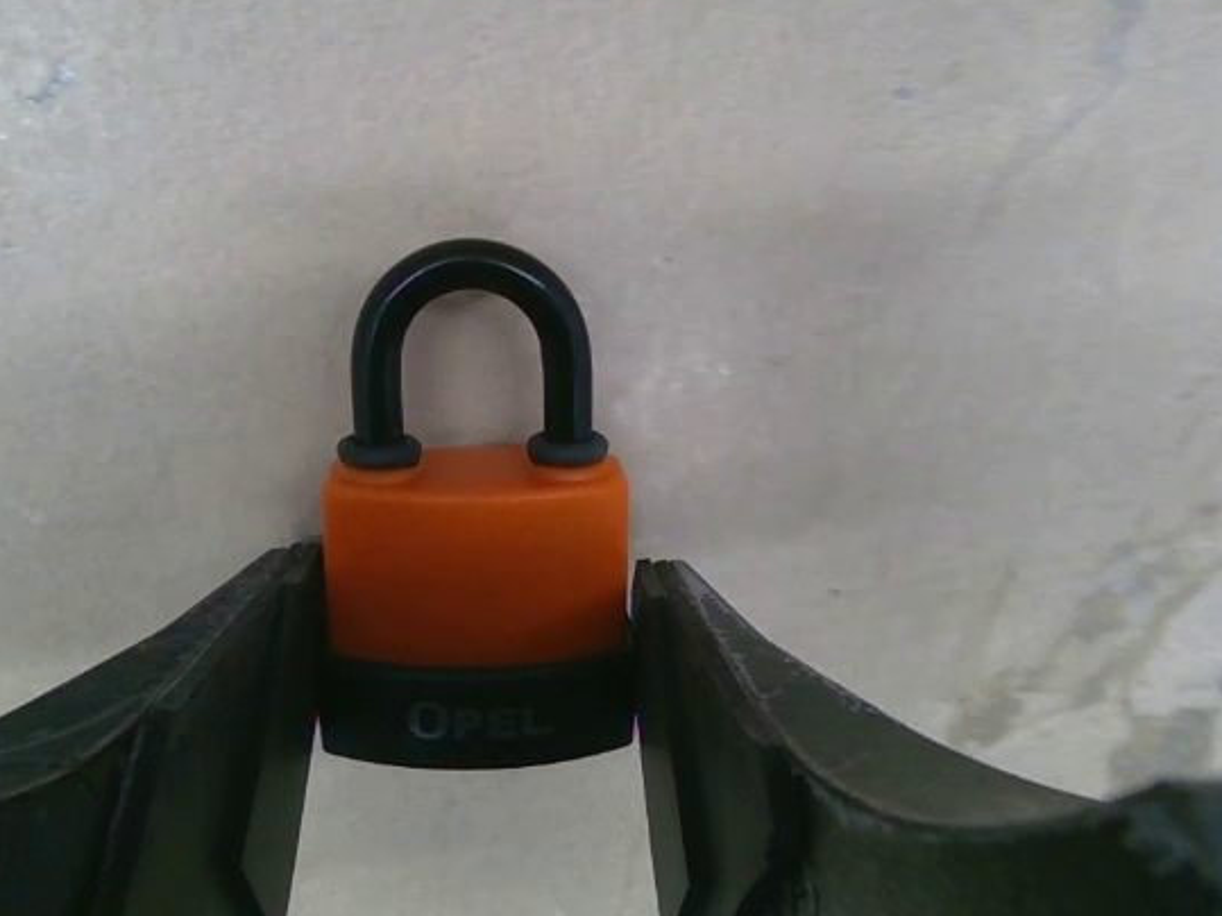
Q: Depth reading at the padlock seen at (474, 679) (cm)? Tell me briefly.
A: Roughly 13.1 cm.
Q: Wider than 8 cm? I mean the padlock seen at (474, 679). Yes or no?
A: no
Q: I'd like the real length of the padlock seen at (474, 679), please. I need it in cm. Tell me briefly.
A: Roughly 7.1 cm at its longest.
